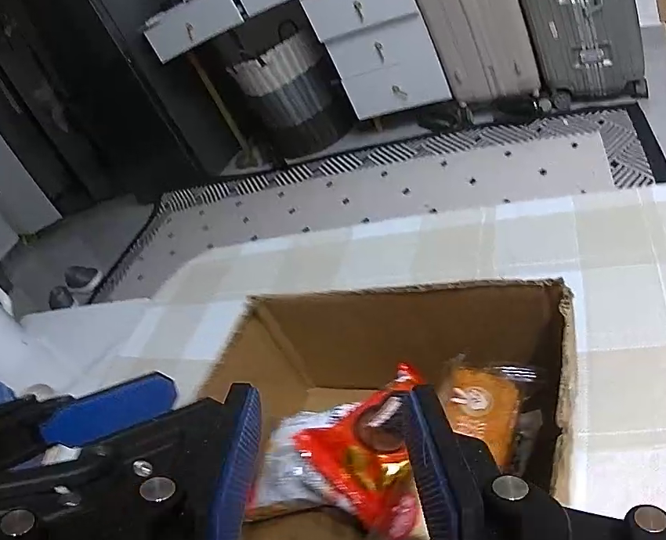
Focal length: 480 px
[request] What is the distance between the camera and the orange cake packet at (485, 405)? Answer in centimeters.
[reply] 24.2 cm
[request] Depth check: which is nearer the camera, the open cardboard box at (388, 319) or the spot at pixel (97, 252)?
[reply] the open cardboard box at (388, 319)
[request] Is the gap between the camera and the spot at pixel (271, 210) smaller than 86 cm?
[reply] nope
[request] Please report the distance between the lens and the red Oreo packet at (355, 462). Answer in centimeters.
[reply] 25.3 cm
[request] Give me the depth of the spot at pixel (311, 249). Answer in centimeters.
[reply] 56.5 cm
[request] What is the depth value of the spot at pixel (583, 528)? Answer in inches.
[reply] 2.7 in
